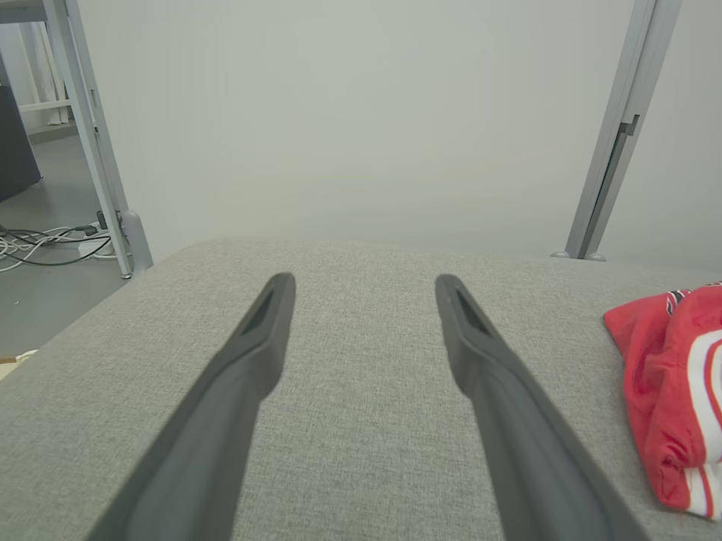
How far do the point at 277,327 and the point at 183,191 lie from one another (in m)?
0.877

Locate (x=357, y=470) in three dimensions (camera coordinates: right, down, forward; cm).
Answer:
(-0.2, 11.0, 20.5)

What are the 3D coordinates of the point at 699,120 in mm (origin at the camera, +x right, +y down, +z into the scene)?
(565, -251, 570)

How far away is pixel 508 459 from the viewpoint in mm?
62

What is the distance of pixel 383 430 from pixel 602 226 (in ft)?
2.226

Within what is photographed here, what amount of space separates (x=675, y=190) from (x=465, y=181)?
0.378 meters

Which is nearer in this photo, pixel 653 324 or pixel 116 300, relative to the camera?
pixel 653 324

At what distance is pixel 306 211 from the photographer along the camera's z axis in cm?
80.7

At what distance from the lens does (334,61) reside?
64.6 centimetres

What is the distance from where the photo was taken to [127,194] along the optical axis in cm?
88.9

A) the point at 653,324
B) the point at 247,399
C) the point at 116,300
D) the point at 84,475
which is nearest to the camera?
the point at 247,399

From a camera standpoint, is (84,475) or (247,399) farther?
(84,475)

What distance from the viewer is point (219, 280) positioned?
392 millimetres

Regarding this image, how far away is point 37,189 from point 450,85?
2100mm

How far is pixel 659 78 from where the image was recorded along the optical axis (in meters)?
0.555

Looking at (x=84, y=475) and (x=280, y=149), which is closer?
(x=84, y=475)

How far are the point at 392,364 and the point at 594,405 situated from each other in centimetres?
13.6

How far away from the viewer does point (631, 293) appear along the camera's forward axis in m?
0.353

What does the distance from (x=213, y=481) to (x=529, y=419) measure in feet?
0.174

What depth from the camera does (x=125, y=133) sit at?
805mm

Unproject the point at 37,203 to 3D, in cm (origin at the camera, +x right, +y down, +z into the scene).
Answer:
(-144.5, -30.1, 165.0)

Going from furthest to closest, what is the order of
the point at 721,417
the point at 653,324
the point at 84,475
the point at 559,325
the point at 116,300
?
1. the point at 116,300
2. the point at 559,325
3. the point at 653,324
4. the point at 84,475
5. the point at 721,417

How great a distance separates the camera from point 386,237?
2.603ft
